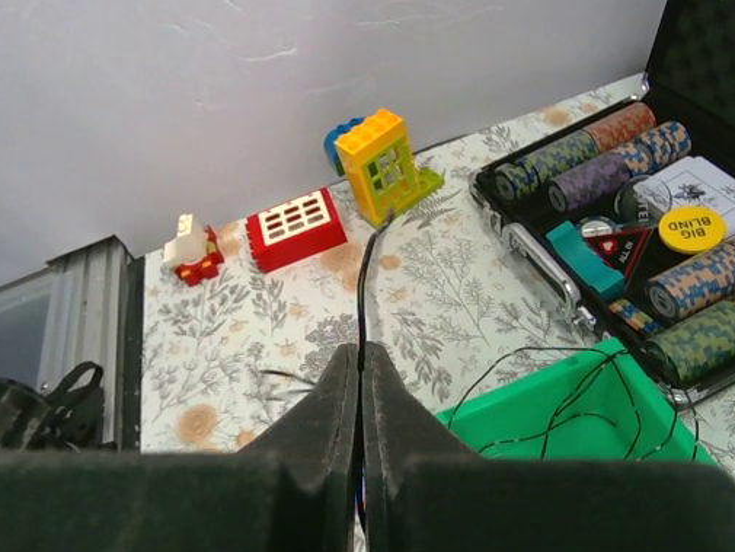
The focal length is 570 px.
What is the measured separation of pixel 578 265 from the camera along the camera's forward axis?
1.599ft

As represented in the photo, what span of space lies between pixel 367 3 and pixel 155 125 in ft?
0.881

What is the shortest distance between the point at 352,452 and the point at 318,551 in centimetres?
2.9

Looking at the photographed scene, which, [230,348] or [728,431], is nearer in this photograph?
[728,431]

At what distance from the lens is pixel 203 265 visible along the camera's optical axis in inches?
24.61

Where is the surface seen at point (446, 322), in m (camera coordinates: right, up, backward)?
(0.071, -0.042, -0.519)

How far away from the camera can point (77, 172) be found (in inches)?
25.55

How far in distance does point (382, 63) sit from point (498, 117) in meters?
0.178

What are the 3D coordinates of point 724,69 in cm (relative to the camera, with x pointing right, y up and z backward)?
(32.5, 18.8, -51.9)

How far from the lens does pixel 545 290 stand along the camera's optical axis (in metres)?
0.515

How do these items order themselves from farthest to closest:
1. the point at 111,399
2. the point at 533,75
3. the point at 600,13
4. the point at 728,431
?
the point at 533,75
the point at 600,13
the point at 111,399
the point at 728,431

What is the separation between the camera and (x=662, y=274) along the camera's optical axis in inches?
17.58

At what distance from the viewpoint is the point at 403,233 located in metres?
0.605

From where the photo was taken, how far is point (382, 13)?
61.9 cm

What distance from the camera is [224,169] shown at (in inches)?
27.56

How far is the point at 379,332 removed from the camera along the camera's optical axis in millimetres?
530

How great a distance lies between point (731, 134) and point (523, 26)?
0.258 meters

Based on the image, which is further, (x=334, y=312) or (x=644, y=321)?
(x=334, y=312)

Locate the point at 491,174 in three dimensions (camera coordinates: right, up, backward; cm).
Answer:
(12.6, 10.4, -58.6)

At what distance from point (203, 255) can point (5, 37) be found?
27.6 cm

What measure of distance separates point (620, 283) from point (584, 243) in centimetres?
5.5

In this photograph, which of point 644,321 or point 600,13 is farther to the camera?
point 600,13

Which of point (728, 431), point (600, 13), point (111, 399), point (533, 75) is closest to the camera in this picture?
point (728, 431)
